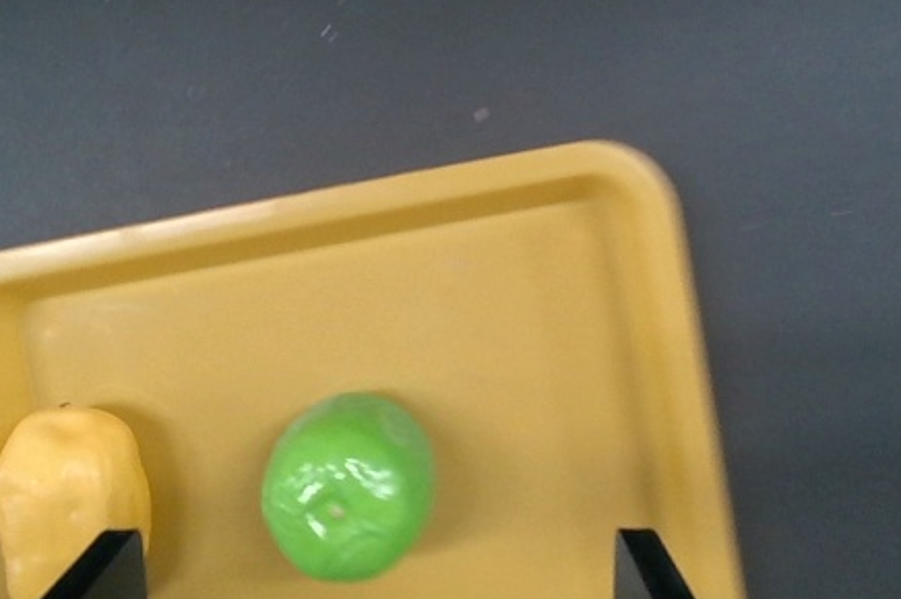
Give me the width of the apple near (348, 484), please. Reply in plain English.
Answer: A gripper closing on the apple near (348, 484) needs an opening of about 2.7 in.
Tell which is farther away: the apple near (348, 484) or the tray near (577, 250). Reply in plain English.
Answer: Of the apple near (348, 484) and the tray near (577, 250), the more distant from the viewpoint is the tray.
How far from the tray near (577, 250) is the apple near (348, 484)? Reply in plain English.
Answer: The distance separating the apple near (348, 484) and the tray near (577, 250) is roughly 5.9 in.
